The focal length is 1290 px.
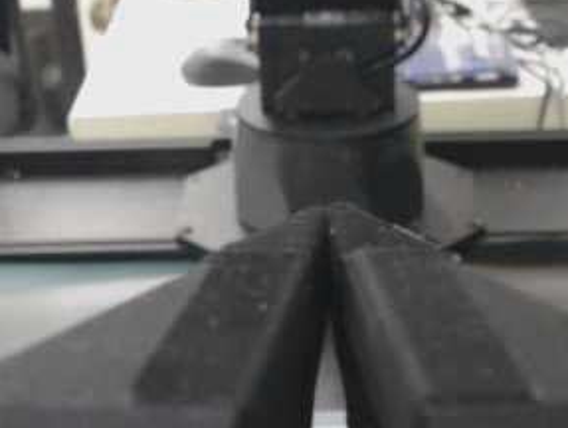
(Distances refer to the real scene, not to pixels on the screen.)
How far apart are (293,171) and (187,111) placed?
0.377 meters

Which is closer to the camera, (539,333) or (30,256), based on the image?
(539,333)

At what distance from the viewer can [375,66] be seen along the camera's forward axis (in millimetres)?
757

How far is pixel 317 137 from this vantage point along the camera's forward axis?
756mm

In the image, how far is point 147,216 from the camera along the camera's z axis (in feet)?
2.866

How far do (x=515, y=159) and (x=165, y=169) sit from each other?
0.252 meters

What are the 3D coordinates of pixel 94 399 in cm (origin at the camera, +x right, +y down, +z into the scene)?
(-1.3, 1.3, 9.0)

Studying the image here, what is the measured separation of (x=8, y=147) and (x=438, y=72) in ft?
1.352

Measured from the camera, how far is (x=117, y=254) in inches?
32.11

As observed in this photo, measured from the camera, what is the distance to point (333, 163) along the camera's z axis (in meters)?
0.762

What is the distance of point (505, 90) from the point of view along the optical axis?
3.770 ft

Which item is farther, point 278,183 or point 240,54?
point 240,54

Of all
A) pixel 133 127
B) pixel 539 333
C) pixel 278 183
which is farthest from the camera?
pixel 133 127

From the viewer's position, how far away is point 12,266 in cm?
80.8

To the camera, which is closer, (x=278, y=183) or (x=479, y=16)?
(x=278, y=183)

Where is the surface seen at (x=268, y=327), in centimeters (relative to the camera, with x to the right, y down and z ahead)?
(-0.1, 1.0, 11.6)

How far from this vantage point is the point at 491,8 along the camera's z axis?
4.342 feet

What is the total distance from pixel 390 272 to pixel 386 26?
625 mm

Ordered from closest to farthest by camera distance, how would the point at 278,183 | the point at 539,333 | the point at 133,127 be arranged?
the point at 539,333 < the point at 278,183 < the point at 133,127

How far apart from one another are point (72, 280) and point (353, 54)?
8.69 inches

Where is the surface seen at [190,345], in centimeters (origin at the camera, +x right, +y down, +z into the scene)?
(-0.8, 1.1, 10.6)

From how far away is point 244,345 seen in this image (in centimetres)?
11.1

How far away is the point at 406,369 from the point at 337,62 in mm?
662
